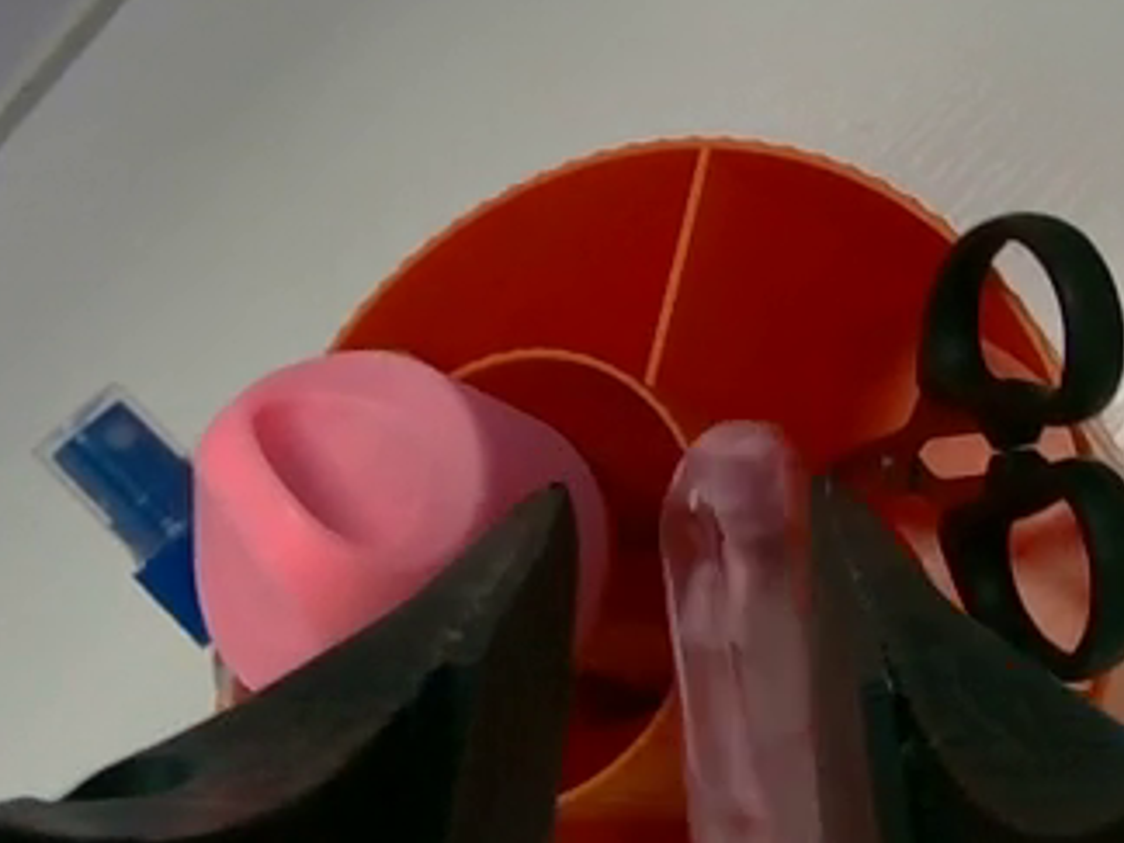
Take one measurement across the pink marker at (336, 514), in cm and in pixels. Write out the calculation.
Physical size ≈ 4.6 cm
Endpoints: (196, 537), (590, 473)
Apparent size = √((590 − 196)² + (537 − 473)²) = 399 px
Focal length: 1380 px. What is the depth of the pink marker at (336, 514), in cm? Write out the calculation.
Depth = focal length × physical size / apparent size = 1380 × 4.6 / 399 = 15.9 cm
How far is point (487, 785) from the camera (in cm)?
10.2
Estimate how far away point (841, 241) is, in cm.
21.3
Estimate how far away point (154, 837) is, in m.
0.062
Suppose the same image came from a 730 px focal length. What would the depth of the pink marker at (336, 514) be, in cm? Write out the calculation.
Depth = focal length × physical size / apparent size = 730 × 4.6 / 399 = 8.4 cm
